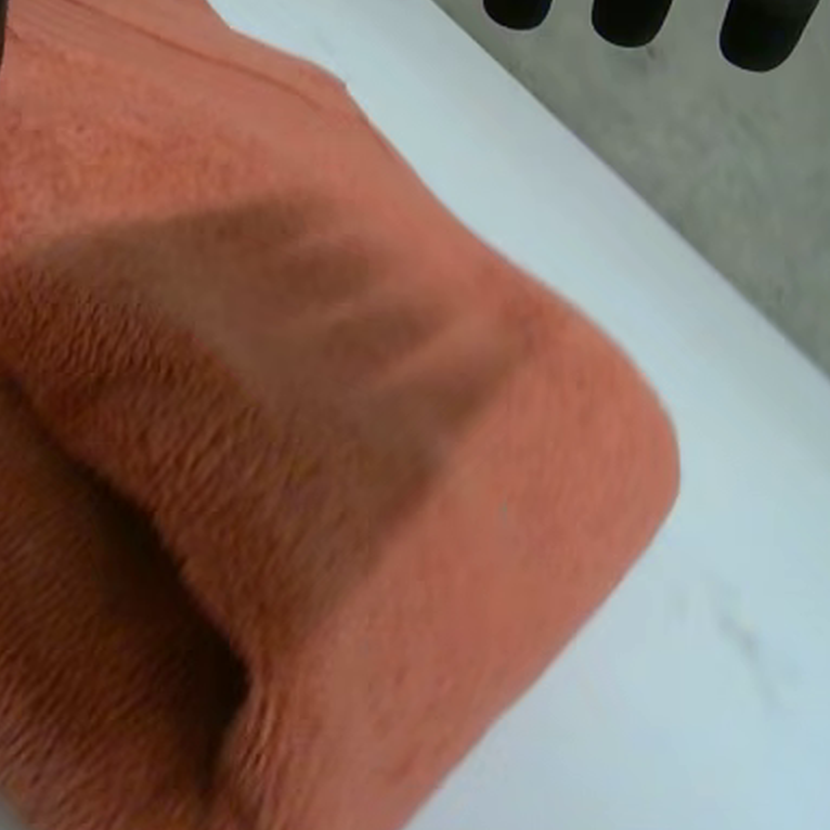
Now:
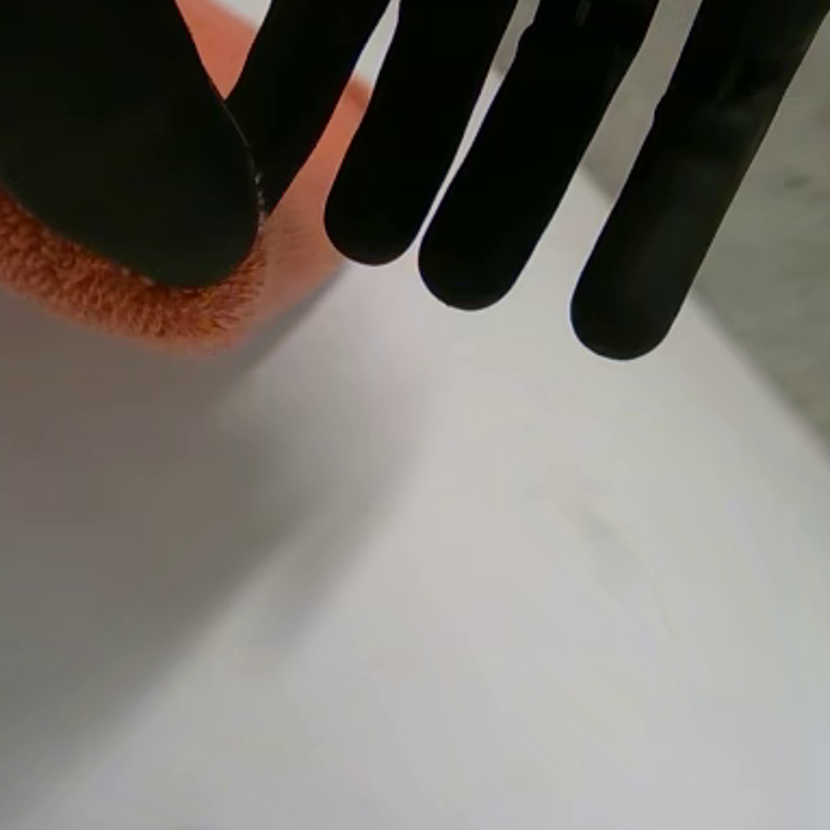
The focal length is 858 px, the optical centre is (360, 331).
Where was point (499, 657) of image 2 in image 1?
[669, 816]
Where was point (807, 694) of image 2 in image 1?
out of view
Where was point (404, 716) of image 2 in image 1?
out of view
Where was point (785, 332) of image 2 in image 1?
out of view
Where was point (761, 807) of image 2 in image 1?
out of view
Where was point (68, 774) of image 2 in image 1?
out of view
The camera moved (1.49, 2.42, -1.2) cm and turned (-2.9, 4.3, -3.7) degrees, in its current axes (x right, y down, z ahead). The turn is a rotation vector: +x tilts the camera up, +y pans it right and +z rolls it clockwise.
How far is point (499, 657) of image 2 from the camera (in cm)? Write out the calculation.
Match in image 1: (669, 816)
Lens distortion: small
With the camera's turn undone = (669, 816) rotated by (2.9, -4.3, 3.7) degrees = (562, 766)
Shift in y = 766 - 657 = 109 px
Pixels from centre = 766 - 331 = 435 px
Depth = (focal length * move down - pixels from centre * move ahead) / shift = (858 * 2.42 - 435 * (-1.2)) / 109 = (2076.36 - (-522)) / 109 = 2598.36 / 109 = 23.8 cm
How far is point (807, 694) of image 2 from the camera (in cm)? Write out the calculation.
Match in image 1: out of view, so can't triangulate
Estimated depth ≈ 34.7 cm
